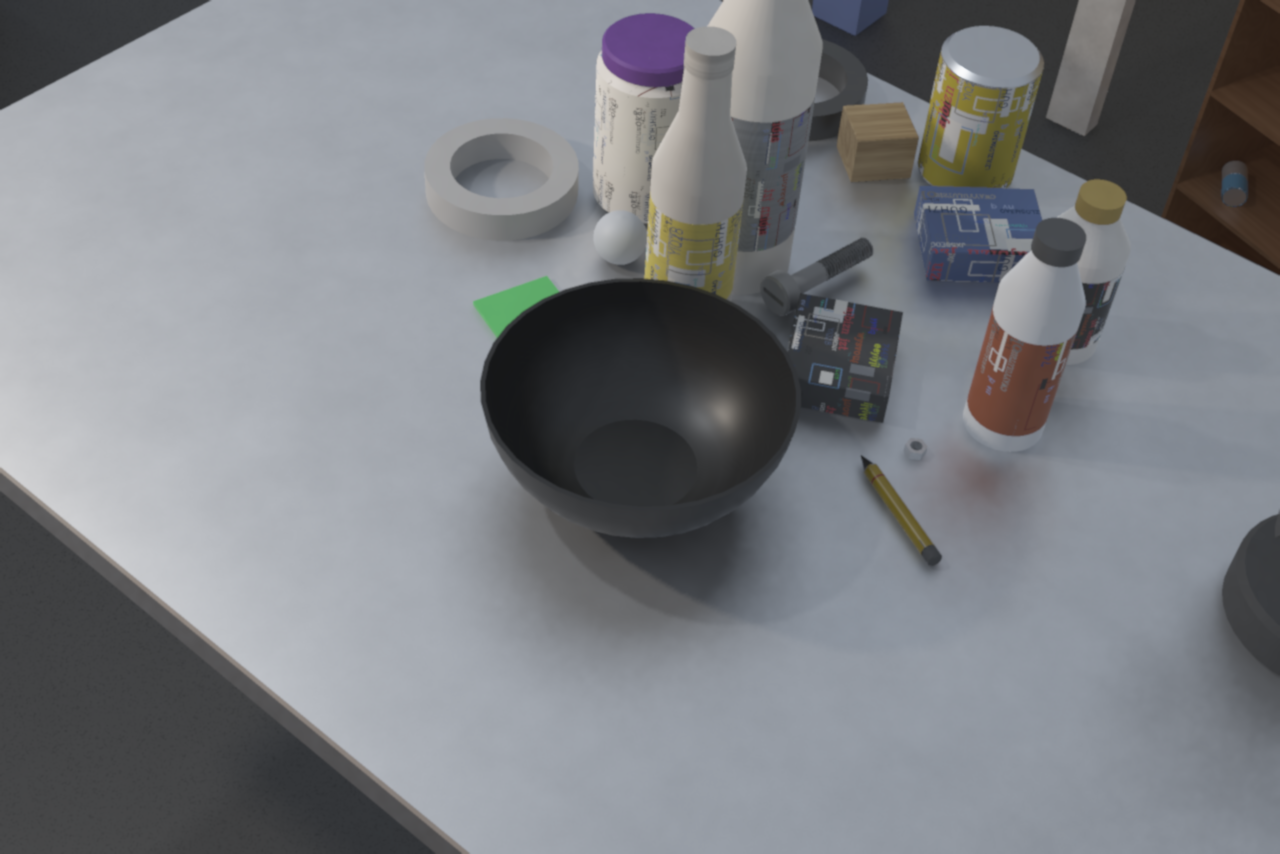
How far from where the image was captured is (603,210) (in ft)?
3.978

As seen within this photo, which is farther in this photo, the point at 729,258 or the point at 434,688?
the point at 729,258

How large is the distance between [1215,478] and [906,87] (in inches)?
67.17

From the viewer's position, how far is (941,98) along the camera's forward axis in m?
1.194

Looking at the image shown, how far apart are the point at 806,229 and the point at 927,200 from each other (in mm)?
90

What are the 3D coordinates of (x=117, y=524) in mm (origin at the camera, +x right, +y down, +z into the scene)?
(-317, 59, 993)

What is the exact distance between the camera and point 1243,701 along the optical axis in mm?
944

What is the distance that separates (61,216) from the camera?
118.0 centimetres

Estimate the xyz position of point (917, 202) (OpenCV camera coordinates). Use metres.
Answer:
(0.206, -0.167, 1.213)

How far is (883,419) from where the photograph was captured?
107.6 centimetres

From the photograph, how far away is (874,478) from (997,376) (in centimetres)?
10.0

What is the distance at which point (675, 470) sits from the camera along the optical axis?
1.038 m

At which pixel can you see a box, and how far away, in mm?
(974, 231), 1173 mm

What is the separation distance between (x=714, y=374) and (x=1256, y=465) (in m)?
0.360

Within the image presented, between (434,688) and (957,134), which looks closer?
(434,688)

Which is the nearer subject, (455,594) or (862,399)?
(455,594)

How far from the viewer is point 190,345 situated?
1.098 metres

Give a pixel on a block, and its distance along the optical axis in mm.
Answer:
(877,142), 1222 mm

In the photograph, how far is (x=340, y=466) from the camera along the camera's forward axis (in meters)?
1.032
